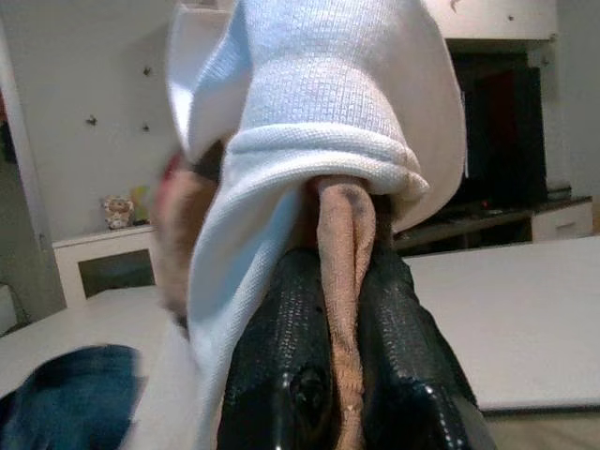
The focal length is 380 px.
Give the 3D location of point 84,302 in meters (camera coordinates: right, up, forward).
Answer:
(-0.574, -0.216, 1.006)

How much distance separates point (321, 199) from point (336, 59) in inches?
1.45

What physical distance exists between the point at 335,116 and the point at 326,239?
0.029m

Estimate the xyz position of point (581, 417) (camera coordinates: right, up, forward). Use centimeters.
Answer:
(26.8, -18.5, 35.4)

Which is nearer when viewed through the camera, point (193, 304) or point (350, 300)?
point (350, 300)

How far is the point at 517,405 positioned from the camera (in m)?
0.367

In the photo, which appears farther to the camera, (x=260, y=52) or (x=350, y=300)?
(x=260, y=52)

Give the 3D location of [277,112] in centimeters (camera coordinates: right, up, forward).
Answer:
(-0.5, 2.6, 9.0)

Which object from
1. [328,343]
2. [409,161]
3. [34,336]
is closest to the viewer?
[328,343]

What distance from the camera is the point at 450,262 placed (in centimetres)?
94.9

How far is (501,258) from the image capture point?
91.7cm

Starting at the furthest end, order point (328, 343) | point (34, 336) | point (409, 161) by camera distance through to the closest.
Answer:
point (34, 336) > point (409, 161) > point (328, 343)

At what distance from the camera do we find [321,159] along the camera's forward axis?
80 millimetres

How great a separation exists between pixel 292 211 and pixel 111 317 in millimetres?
920

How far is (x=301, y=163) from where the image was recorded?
0.264 feet

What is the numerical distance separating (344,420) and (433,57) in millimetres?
103

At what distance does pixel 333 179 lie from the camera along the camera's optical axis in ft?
0.263

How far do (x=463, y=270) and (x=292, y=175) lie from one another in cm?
88.8

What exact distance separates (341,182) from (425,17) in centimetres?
6.3

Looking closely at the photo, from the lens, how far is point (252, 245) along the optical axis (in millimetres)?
94

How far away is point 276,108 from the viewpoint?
91mm

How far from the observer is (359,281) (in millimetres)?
72

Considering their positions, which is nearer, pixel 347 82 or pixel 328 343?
pixel 328 343
